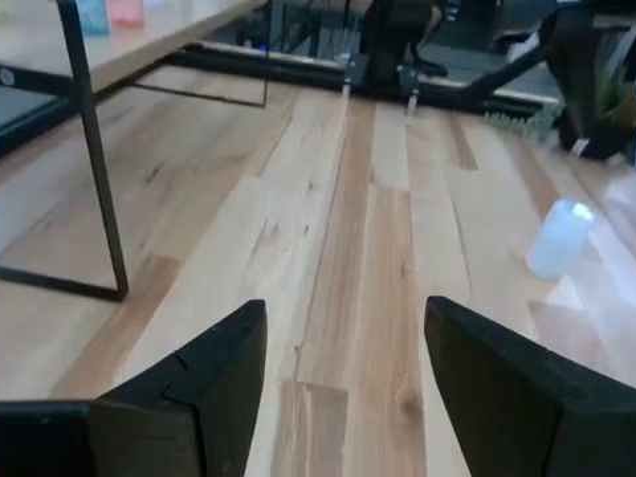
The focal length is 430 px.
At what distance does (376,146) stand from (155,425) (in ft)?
1.729

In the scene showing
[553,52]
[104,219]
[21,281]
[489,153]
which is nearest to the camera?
[104,219]

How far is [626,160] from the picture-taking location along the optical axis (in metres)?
0.620

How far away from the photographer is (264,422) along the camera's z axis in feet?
0.754

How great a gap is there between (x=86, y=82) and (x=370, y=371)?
0.222 m

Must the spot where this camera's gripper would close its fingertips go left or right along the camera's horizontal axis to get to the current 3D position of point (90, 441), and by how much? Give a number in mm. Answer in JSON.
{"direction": "left", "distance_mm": 26}

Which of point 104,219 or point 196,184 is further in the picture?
point 196,184

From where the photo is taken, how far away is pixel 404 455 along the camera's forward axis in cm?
22.6

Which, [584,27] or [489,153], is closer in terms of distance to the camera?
[584,27]

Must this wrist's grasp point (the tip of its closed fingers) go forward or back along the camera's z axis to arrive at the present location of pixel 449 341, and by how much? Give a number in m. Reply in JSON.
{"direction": "back", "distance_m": 0.019}

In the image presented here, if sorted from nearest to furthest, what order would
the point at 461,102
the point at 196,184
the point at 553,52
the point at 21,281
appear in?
the point at 21,281, the point at 553,52, the point at 196,184, the point at 461,102

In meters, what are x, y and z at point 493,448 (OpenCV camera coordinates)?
(0.031, 0.037, 0.075)

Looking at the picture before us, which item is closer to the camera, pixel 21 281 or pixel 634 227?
pixel 21 281

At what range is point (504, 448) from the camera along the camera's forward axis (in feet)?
0.236

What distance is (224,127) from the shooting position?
1.755 ft

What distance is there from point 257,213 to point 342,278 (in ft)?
0.351

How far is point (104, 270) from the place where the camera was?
305 millimetres

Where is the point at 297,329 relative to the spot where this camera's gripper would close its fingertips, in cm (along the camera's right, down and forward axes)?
(-2.1, 4.0, 17.7)

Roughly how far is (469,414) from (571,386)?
0.083ft

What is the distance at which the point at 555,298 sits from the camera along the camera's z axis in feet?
1.139

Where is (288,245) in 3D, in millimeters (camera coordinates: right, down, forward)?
(-25, 6, 358)

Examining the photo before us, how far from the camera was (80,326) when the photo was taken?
10.35 inches

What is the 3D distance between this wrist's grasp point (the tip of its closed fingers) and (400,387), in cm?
17.2

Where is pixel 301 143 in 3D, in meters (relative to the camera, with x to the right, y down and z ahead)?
(-0.021, -0.116, 0.526)

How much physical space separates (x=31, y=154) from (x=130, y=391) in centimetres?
46.4

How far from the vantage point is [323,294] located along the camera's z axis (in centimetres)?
31.6

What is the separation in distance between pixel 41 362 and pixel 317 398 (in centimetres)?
15.9
